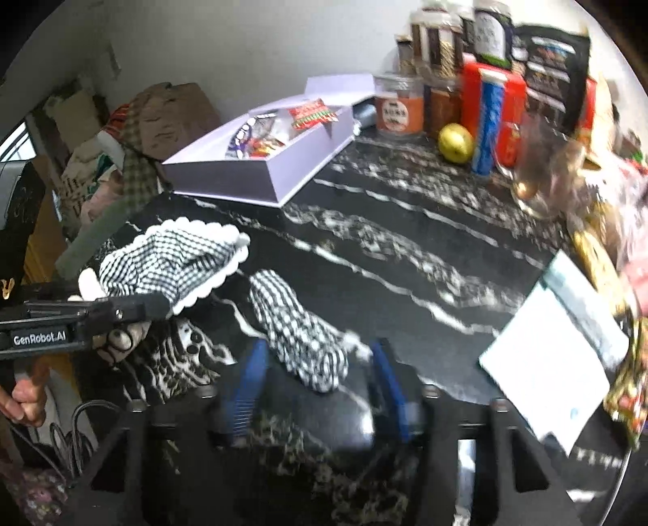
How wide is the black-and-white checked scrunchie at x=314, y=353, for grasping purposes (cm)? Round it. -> About 3 centimeters across.
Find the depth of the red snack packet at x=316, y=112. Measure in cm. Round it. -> 29 centimeters, roughly.
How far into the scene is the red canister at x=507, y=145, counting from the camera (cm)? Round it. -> 24 centimeters.
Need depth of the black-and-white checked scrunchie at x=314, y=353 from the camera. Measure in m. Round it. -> The camera is 0.13 meters from the black-and-white checked scrunchie at x=314, y=353.
